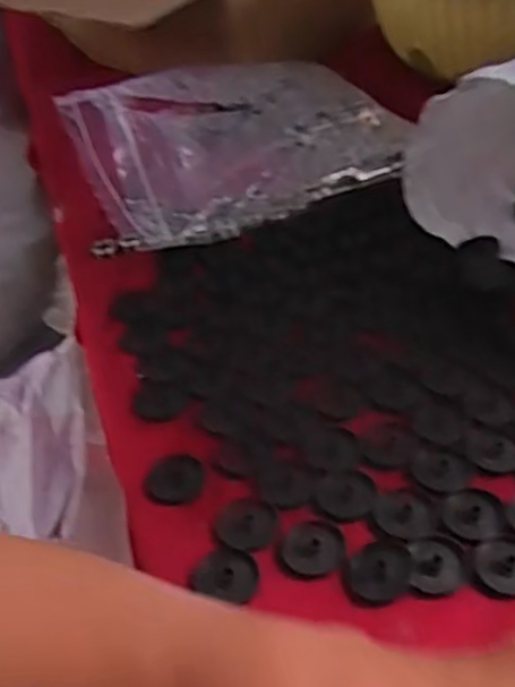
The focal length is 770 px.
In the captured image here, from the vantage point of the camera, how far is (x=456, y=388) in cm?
46.3

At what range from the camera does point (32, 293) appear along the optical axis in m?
1.42

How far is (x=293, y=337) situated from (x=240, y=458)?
0.353 feet

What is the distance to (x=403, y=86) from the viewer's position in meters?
0.78

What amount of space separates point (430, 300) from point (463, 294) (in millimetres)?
22

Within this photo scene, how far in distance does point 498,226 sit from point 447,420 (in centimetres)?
20.2

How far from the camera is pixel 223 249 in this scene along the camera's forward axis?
607mm

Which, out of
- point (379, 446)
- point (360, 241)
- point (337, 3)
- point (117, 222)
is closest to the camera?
point (379, 446)

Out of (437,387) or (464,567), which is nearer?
(464,567)

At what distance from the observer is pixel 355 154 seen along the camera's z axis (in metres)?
0.66

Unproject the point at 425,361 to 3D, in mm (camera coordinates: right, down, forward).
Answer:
(106, 12, 484)

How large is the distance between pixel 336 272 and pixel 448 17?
0.919ft

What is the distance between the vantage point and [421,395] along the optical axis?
18.24 inches

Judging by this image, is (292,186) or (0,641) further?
(292,186)

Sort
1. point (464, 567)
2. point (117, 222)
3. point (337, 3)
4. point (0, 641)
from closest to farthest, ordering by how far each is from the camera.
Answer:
point (0, 641), point (464, 567), point (117, 222), point (337, 3)

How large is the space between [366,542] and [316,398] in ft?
0.35

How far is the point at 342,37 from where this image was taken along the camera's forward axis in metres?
0.86

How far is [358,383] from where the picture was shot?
0.48m

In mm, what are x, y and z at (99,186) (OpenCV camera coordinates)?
(-142, -141, 710)

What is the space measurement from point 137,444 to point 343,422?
0.12 metres

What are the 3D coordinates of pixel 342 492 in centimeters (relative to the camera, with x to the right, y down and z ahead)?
(4.7, 8.3, 42.0)

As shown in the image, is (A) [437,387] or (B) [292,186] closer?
(A) [437,387]

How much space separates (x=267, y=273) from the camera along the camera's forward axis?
0.58 metres
